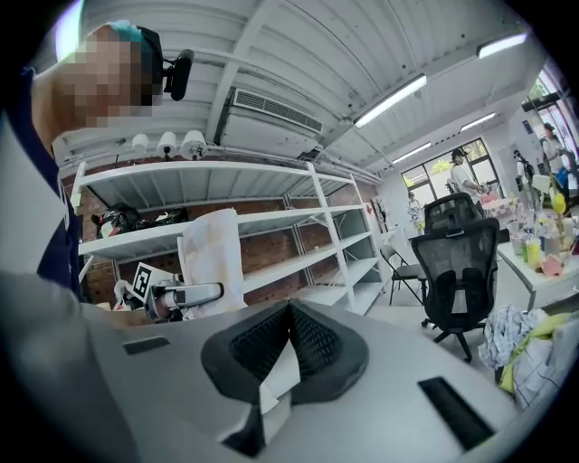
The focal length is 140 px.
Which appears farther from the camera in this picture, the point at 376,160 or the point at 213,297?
the point at 376,160

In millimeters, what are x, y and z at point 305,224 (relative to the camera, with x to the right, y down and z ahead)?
(203, -106, 1952)

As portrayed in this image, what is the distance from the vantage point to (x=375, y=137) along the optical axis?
7.765ft

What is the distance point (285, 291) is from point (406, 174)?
5.437 m

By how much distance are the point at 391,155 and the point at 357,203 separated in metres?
2.401

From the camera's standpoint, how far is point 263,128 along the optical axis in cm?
134.5

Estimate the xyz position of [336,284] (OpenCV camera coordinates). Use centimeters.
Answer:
(51.1, 58.5, 143.3)

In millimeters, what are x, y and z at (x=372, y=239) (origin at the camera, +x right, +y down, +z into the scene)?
(1242, 109, 1920)

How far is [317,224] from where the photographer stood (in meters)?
2.161

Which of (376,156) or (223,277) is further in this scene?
(376,156)

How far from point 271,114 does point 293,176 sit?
735 millimetres

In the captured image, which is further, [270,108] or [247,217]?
[270,108]

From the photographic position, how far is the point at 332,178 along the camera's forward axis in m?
1.603

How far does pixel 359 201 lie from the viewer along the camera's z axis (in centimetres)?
195.5

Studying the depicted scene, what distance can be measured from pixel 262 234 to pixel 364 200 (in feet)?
11.050

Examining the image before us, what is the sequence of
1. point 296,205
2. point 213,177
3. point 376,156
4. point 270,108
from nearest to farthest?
point 213,177
point 270,108
point 296,205
point 376,156

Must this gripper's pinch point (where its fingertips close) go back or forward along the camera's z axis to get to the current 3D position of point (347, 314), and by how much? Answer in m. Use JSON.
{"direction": "back", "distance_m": 0.024}

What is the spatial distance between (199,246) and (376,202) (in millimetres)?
4437

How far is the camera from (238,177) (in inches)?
41.49

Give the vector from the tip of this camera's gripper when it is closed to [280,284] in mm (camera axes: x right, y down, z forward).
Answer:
(-115, 565, 1447)

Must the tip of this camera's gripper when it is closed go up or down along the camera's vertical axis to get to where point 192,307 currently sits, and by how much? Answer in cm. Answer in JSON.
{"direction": "down", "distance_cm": 7.2}

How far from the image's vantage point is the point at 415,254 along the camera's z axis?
649 mm

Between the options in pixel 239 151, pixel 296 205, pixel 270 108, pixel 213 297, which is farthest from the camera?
pixel 296 205

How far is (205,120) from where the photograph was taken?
1.216 m

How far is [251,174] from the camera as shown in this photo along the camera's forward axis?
1.095 m

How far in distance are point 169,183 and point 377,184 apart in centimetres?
572.2

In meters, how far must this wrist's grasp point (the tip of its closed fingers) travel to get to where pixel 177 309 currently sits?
0.219
